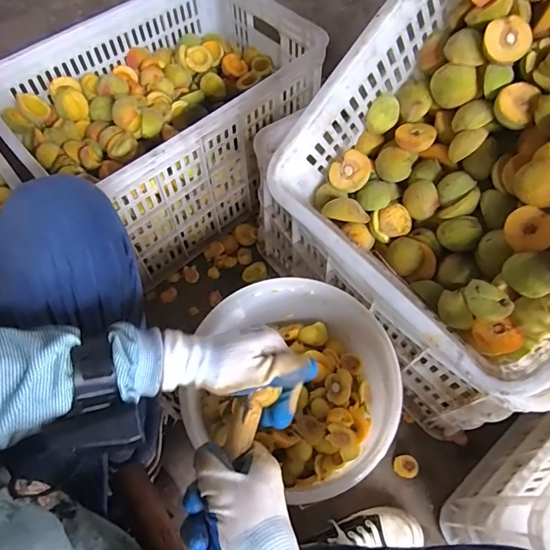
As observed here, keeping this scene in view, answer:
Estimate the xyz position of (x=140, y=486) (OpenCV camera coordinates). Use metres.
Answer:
(-0.148, 0.232, 0.466)

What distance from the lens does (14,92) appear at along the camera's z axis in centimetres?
74.6

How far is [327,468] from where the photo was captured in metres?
0.54

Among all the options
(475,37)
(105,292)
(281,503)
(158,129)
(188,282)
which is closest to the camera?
(281,503)

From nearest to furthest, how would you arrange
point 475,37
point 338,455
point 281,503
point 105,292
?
point 281,503 → point 105,292 → point 475,37 → point 338,455

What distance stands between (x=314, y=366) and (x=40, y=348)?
0.23 m

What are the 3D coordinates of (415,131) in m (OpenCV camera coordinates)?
(0.182, -0.185, 0.549)

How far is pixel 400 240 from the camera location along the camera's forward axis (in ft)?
1.78

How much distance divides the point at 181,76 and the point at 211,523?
2.615 ft

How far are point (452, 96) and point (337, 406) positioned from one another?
418 mm

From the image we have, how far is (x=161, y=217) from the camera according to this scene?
0.72 meters

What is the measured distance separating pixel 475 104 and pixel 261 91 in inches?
12.98

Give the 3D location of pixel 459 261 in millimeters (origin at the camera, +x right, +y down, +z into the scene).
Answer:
(226, -17, 518)

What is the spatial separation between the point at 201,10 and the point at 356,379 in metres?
0.82

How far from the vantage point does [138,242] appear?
28.73 inches

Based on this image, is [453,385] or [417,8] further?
[453,385]

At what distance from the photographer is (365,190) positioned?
0.55 m

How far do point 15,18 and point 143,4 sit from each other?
78.2cm

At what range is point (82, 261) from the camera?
1.374ft

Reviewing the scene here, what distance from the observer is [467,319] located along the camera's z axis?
0.47 metres

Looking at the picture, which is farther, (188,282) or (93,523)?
(188,282)

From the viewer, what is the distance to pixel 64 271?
0.41m
